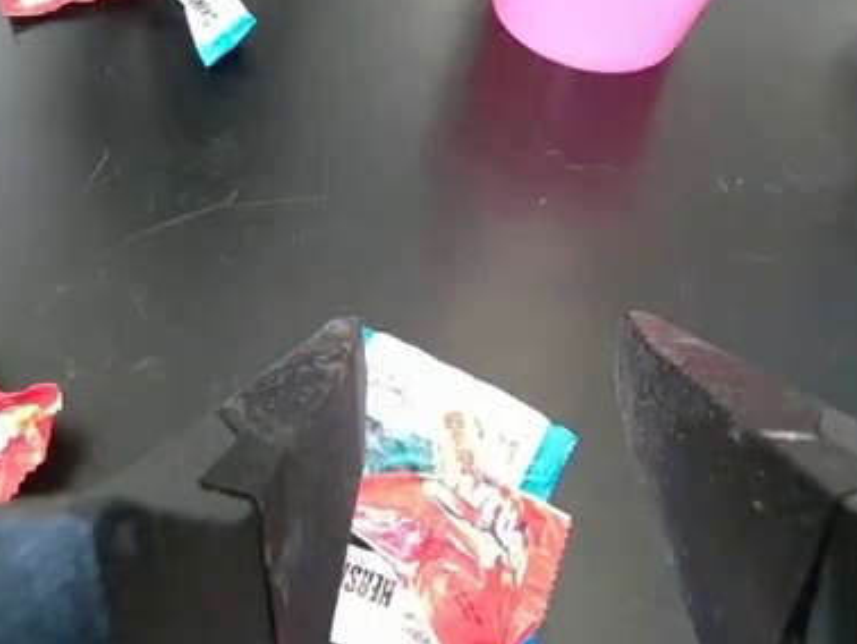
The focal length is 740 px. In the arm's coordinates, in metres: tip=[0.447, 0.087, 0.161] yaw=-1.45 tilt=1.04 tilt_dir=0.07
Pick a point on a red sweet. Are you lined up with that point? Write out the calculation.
Red sweet: at (468, 536)
Spot straight below the gripper: (409, 591)
Gap right in the picture ≈ 0.016 m
Gap up in the picture ≈ 0.013 m
Picture right, in the arm's axes = (cos(yaw), sin(yaw)) = (cos(-1.45), sin(-1.45)) = (0.121, -0.993)
Picture up, in the arm's axes = (-sin(yaw), cos(yaw)) = (0.993, 0.121)
Move = gap right · picture right + gap up · picture up = 0.016 · (0.121, -0.993) + 0.013 · (0.993, 0.121) = (0.015, -0.014) m
New position = tip + move = (0.447, 0.087) + (0.015, -0.014) = (0.462, 0.073) m
Length of the move = √(0.015² + (-0.014)²) = 0.021 m
Lined up (within 0.02 m)? 0.021 ≥ 0.02, so no
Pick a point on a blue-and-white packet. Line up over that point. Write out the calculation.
Blue-and-white packet: at (221, 19)
Spot straight below the gripper: (409, 591)
Gap right in the picture ≈ -0.097 m
Gap up in the picture ≈ 0.260 m
Picture right, in the arm's axes = (cos(yaw), sin(yaw)) = (cos(-1.45), sin(-1.45)) = (0.121, -0.993)
Picture up, in the arm's axes = (-sin(yaw), cos(yaw)) = (0.993, 0.121)
Move = gap right · picture right + gap up · picture up = -0.097 · (0.121, -0.993) + 0.260 · (0.993, 0.121) = (0.246, 0.128) m
New position = tip + move = (0.447, 0.087) + (0.246, 0.128) = (0.693, 0.215) m
Length of the move = √(0.246² + 0.128²) = 0.277 m
Lined up to begin with (within 0.02 m)? 0.277 ≥ 0.02, so no
